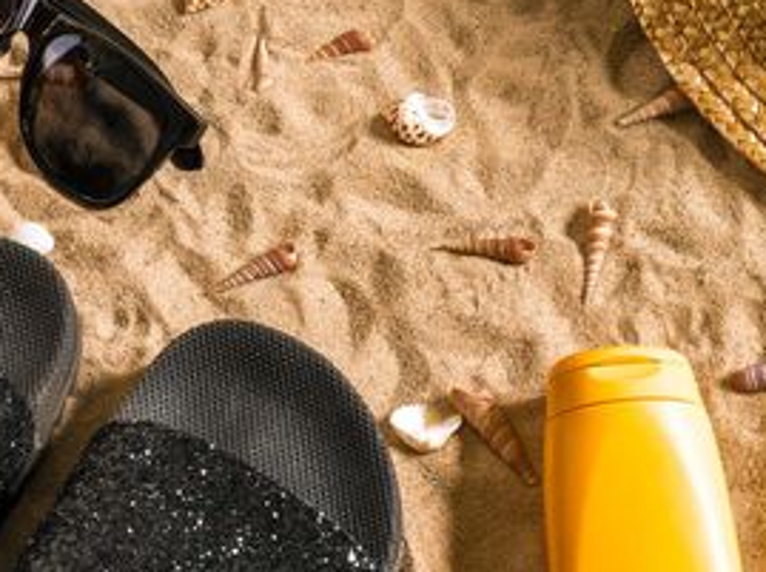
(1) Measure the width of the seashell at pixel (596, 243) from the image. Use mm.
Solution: 11
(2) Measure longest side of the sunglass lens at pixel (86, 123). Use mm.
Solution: 62
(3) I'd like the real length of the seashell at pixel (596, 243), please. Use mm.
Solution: 40
